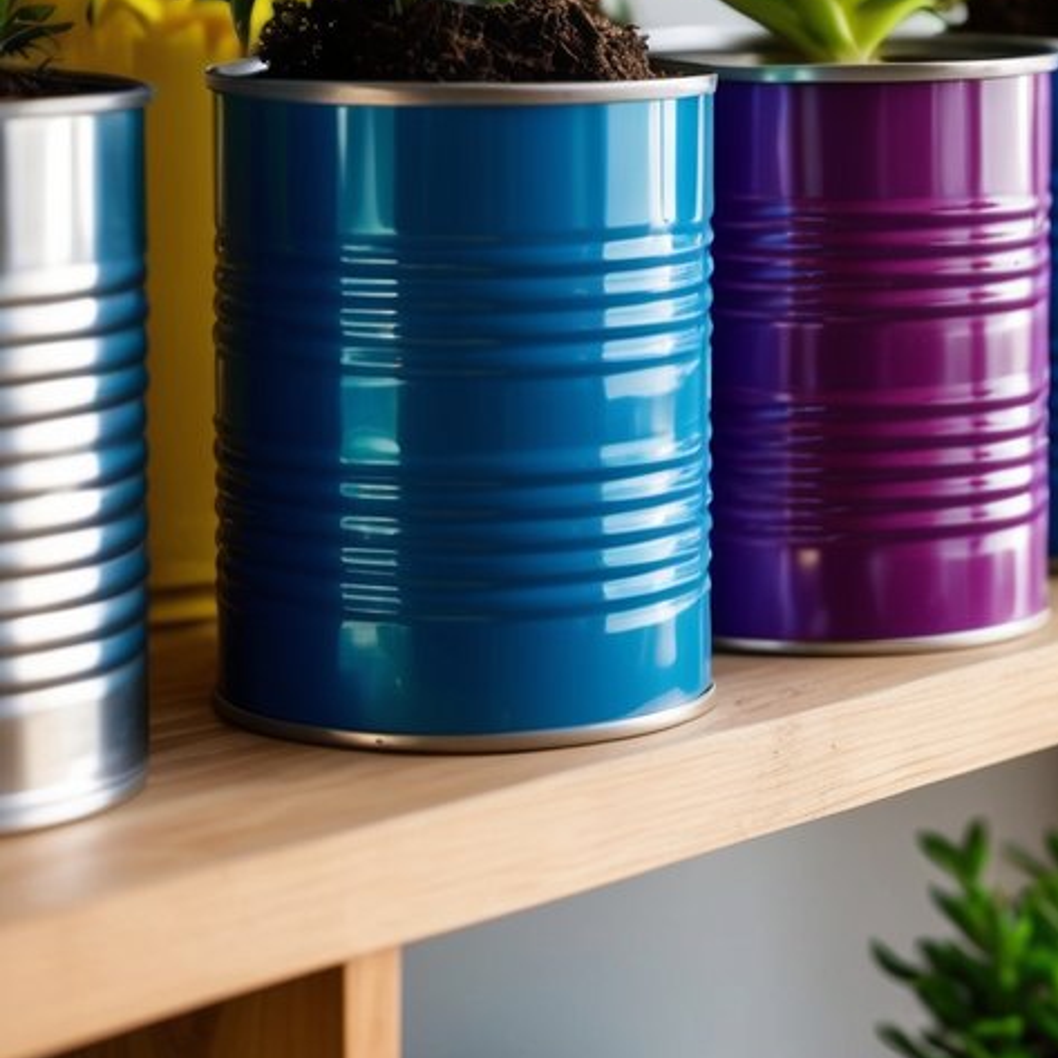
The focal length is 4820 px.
width across the blue tin can planter at [464, 412] (centimeters): 8.4
the purple tin can planter at [877, 352] est. width (centimeters): 6.2
approx. length of the purple tin can planter at [877, 352] (centimeters): 11.1
the purple tin can planter at [877, 352] camera depth (centimeters): 91.1
